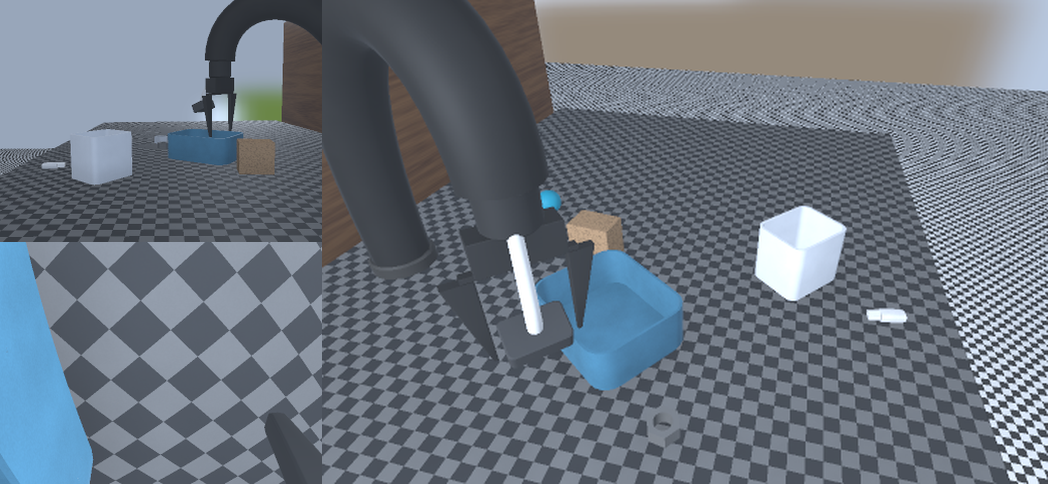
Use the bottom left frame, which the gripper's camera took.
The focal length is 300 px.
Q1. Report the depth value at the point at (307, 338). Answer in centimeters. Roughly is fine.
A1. That's 12 centimeters.

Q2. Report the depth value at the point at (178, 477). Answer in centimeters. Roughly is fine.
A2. That's 16 centimeters.

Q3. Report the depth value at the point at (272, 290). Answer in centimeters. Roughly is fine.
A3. That's 11 centimeters.

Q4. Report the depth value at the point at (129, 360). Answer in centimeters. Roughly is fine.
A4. That's 12 centimeters.

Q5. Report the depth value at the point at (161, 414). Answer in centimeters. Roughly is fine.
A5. That's 14 centimeters.

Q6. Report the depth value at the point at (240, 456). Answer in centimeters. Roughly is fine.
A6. That's 16 centimeters.

